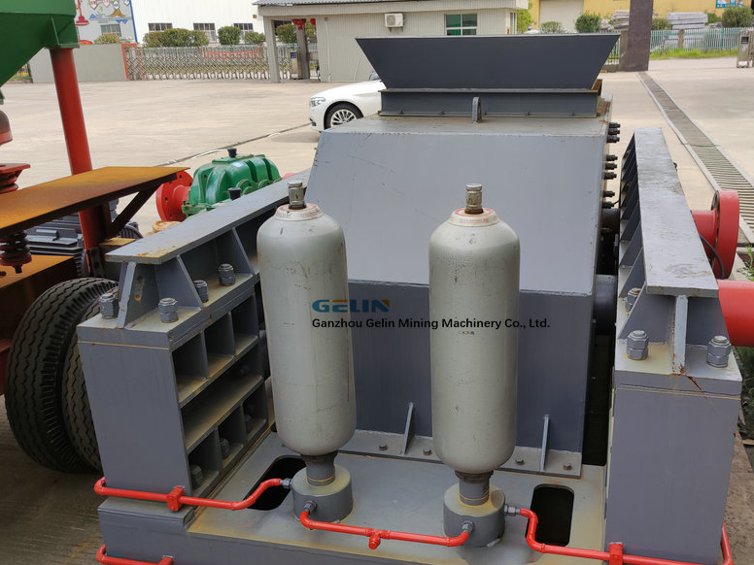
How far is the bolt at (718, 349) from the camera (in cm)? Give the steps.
Opposite edges: (718, 335), (718, 367)
Actual span: about 7.7 cm
Span in the image = 367 - 335 = 32 px
Focal length: about 730 px
Distance from the camera = focal length * actual span / span in the image = 730 * 7.7 / 32 = 175.7 cm
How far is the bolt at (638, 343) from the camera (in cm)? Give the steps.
Opposite edges: (637, 329), (637, 360)
Actual span: about 7.7 cm
Span in the image = 360 - 329 = 31 px
Distance from the camera = focal length * actual span / span in the image = 730 * 7.7 / 31 = 181.3 cm
